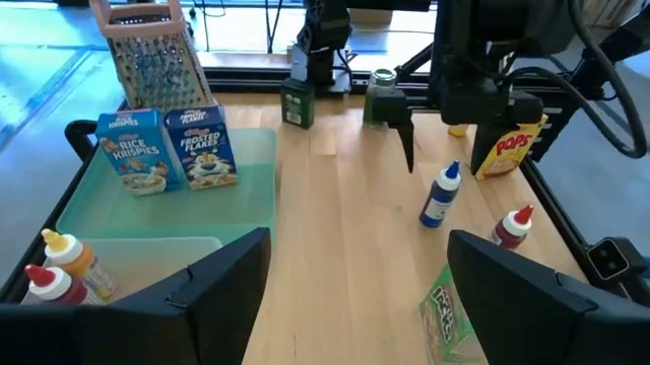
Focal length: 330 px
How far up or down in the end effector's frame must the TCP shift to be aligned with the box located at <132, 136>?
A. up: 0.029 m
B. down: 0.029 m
B
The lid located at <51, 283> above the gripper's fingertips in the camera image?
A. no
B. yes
A
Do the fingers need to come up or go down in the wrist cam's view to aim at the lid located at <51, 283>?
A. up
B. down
B
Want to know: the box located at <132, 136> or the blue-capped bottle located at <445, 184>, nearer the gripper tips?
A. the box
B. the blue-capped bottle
B
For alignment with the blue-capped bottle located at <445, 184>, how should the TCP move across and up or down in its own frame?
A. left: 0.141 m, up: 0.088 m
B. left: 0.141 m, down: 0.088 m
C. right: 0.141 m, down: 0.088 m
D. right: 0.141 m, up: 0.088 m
C
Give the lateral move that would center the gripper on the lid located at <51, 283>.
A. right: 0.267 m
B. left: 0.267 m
B
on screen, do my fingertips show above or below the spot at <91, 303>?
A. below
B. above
B
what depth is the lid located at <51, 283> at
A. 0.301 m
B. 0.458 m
A
